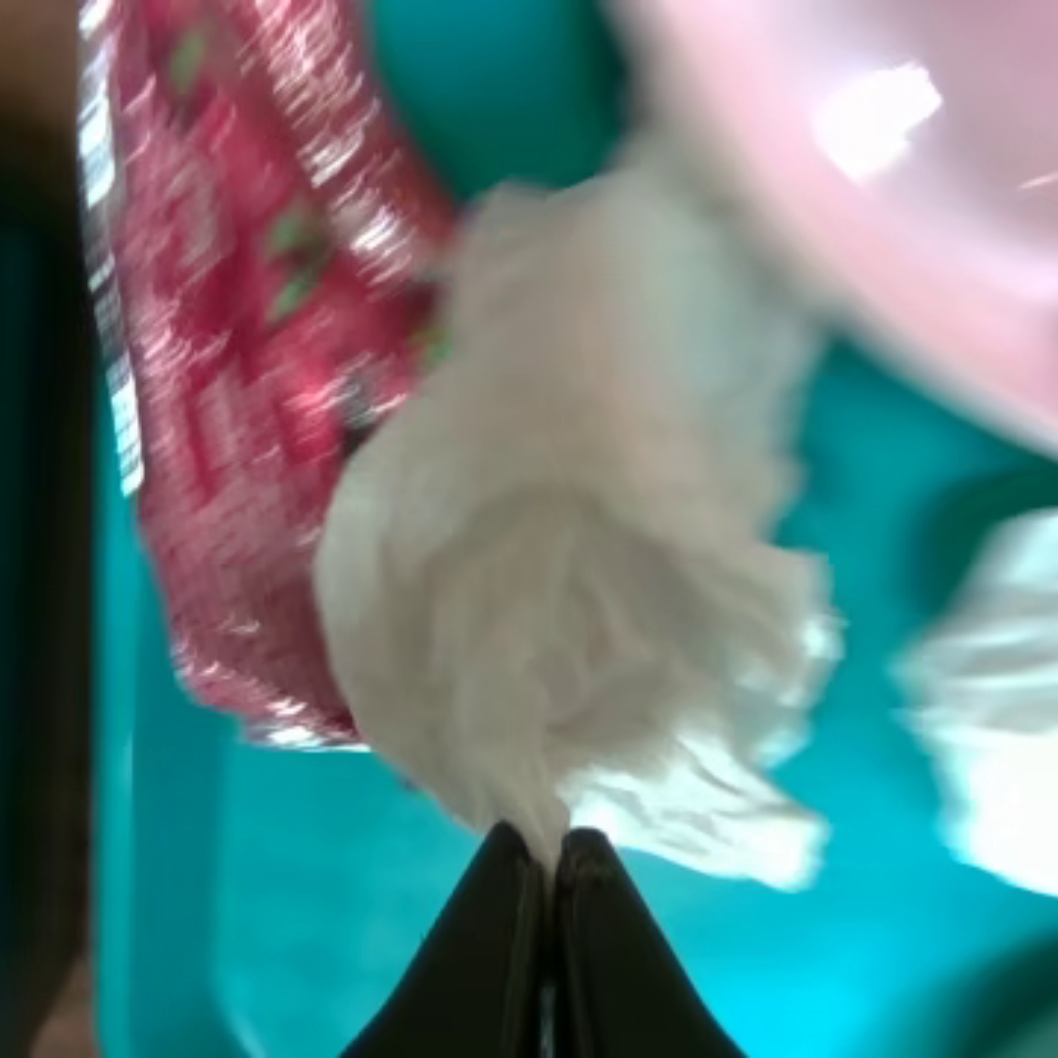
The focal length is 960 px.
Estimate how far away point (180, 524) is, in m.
0.119
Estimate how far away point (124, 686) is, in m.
0.144
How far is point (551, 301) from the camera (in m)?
0.112
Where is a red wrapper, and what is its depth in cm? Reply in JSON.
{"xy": [268, 207], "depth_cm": 10.9}
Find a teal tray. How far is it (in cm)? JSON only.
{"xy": [283, 862], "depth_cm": 16.9}
